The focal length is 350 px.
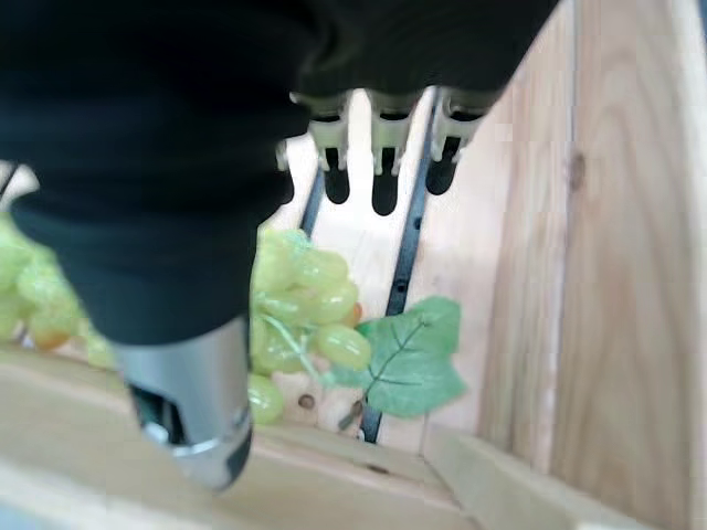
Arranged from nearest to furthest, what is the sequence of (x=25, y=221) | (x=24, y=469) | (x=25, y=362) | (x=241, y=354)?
1. (x=25, y=221)
2. (x=241, y=354)
3. (x=24, y=469)
4. (x=25, y=362)

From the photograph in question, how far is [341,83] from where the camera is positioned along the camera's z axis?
7.6 cm

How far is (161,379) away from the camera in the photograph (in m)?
0.063

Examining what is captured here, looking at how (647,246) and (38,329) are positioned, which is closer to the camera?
(647,246)

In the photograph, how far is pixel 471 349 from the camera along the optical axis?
8.35 inches

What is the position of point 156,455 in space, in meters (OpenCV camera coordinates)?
(-0.064, 0.062, 0.125)

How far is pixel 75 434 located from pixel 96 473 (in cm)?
3.1

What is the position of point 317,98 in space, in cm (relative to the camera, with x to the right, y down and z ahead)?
(-0.5, -4.5, 8.6)

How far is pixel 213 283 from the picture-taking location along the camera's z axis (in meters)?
0.059

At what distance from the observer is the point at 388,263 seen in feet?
0.736

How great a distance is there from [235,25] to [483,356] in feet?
0.688

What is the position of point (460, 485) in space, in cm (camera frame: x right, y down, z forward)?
(5.3, 8.8, 15.1)

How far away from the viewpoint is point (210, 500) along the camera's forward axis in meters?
0.105

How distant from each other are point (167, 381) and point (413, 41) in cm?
7.7

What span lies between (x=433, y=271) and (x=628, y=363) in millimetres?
110

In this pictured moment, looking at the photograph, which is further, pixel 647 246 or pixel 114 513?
pixel 647 246

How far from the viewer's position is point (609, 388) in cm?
13.8

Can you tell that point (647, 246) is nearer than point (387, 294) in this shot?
Yes

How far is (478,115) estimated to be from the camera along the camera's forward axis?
4.44 inches

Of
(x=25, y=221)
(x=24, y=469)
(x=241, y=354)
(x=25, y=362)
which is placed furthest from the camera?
(x=25, y=362)

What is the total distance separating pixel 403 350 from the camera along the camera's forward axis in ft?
0.676

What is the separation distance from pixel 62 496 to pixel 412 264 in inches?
7.56

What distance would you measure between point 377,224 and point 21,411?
198mm
